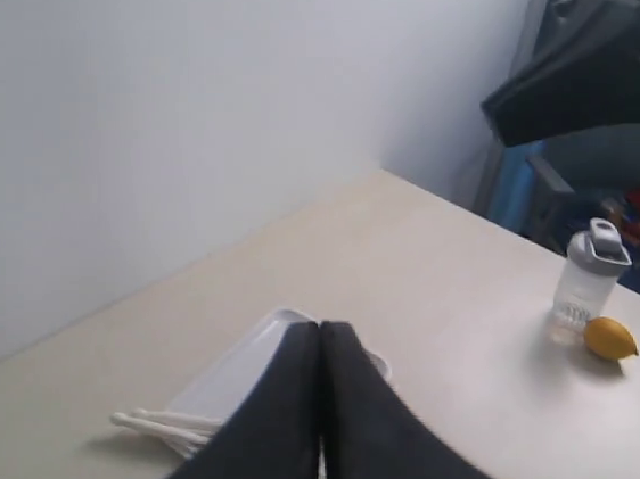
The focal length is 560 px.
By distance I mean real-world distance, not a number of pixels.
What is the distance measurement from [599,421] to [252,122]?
24.38 inches

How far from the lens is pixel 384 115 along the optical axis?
1120mm

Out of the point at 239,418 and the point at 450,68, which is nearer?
the point at 239,418

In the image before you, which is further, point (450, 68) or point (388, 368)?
point (450, 68)

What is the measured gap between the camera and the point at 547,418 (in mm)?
716

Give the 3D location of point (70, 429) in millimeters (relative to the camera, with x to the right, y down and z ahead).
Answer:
(-283, 214, 647)

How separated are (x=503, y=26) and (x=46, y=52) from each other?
3.589ft

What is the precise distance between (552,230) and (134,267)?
114.7cm

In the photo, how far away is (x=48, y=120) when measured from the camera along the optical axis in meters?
0.61

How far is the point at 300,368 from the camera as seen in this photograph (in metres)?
0.10

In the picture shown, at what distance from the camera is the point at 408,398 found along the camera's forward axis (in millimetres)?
721

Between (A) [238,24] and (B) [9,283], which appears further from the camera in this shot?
(A) [238,24]

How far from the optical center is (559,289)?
84.5 centimetres

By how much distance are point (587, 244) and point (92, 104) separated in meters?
0.67

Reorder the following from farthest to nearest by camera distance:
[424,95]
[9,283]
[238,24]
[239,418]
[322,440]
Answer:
1. [424,95]
2. [238,24]
3. [9,283]
4. [322,440]
5. [239,418]

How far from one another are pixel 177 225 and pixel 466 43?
789 mm

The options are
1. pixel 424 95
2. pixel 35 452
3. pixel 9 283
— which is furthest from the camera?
pixel 424 95

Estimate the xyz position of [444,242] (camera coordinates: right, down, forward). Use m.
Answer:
(0.223, 0.006, 1.008)

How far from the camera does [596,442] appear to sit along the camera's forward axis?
69.2cm

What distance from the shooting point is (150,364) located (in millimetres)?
730

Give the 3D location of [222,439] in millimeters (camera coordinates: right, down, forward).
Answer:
(-13, 26, 75)

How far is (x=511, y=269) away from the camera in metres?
0.96

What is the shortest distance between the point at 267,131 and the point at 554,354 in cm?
53.6
